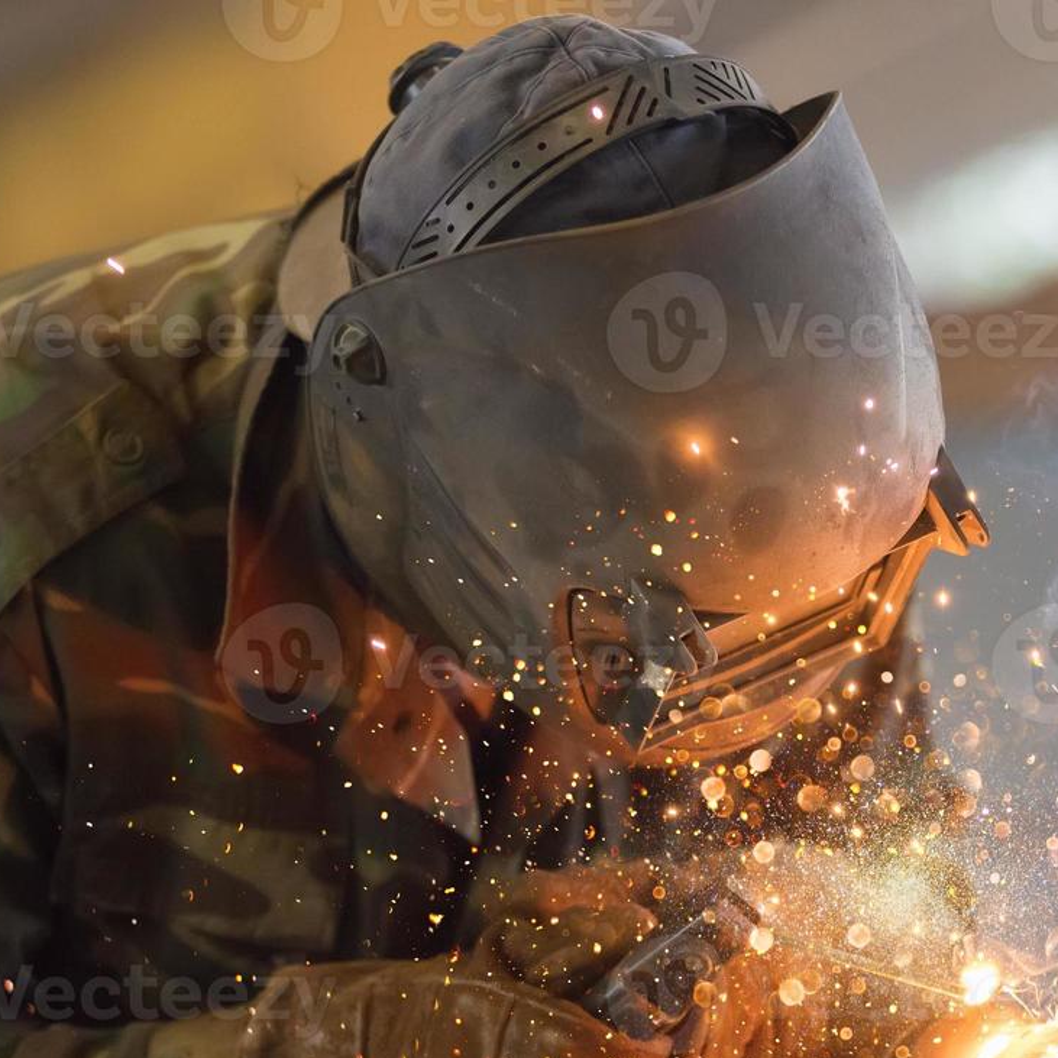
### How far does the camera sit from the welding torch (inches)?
42.3 inches

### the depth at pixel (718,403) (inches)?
39.9 inches

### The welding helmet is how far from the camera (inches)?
40.1 inches

